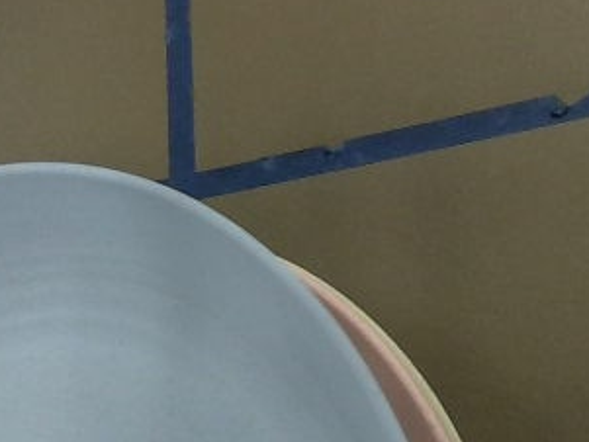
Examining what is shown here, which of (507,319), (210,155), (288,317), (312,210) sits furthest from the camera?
(210,155)

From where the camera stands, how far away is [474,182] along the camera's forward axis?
269 mm

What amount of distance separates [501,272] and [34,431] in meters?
0.13

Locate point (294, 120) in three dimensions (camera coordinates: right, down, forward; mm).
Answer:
(0, -33, 301)

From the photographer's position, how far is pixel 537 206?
0.26m

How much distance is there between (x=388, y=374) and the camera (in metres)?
0.21

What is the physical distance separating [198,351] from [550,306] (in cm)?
10.0

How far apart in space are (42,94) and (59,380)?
0.15 metres

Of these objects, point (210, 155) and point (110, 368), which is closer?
point (110, 368)

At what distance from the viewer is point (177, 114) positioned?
12.54 inches

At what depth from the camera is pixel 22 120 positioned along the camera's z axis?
0.35 metres

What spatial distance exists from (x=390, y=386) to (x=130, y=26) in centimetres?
19.2

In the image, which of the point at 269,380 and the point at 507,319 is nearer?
the point at 269,380

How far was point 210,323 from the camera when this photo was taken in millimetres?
215

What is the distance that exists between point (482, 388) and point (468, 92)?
0.09m

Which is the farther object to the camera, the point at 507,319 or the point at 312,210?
the point at 312,210

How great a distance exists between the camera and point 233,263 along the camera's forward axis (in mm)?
210

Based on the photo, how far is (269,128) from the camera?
0.30 metres

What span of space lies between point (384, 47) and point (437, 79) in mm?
23

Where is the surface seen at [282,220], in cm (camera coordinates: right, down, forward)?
(-0.4, 0.0, 29.0)

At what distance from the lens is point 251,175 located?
0.982 feet

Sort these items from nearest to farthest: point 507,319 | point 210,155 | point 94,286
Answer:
point 94,286, point 507,319, point 210,155

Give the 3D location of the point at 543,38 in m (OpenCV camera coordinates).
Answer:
(0.077, -0.057, 0.276)
